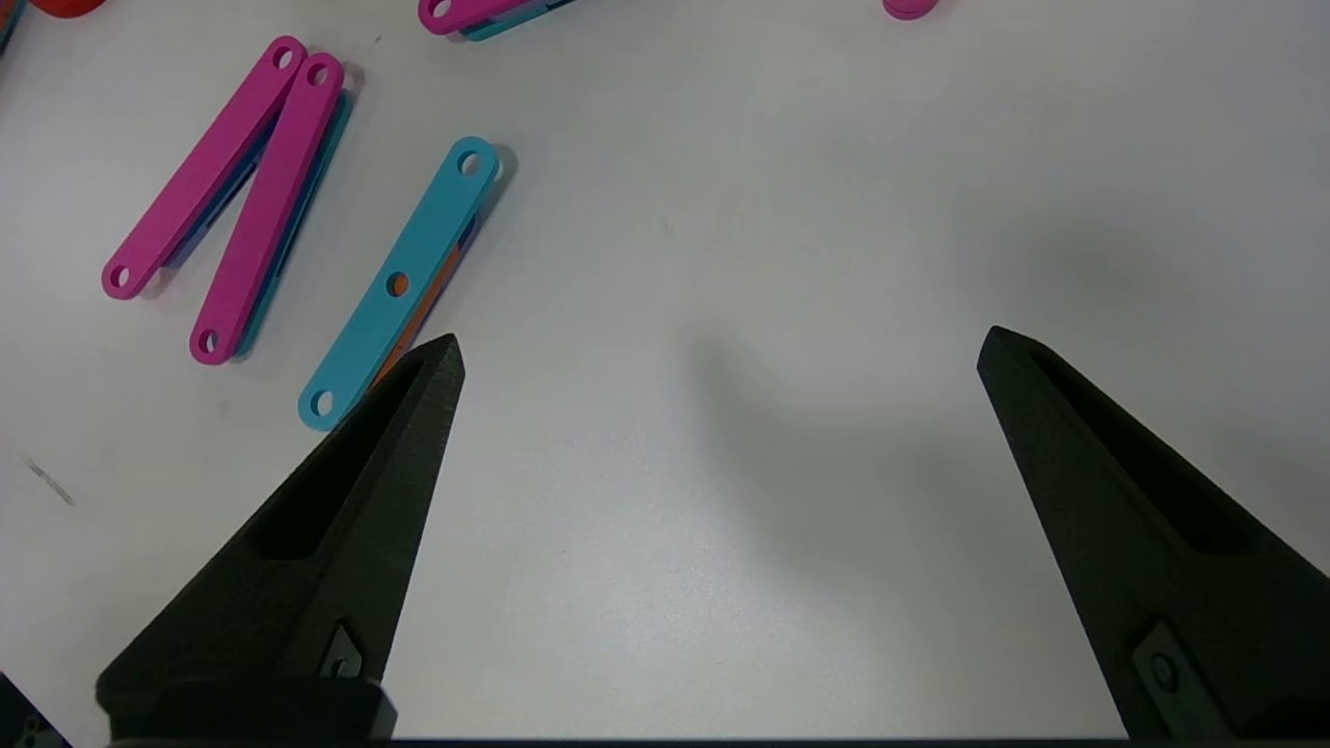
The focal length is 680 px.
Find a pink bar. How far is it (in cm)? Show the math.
Pixel: (173, 214)
Edge pixels: (111, 296), (300, 42)
Apparent span = √((300 - 111)² + (296 - 42)²) = 317 px
Real span ≈ 12.9 cm
Distance from the camera = focal length · real span / apparent span = 680 · 12.9 / 317 = 27.7 cm
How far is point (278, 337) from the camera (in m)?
0.263
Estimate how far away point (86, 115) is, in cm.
30.8
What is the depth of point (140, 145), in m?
0.297
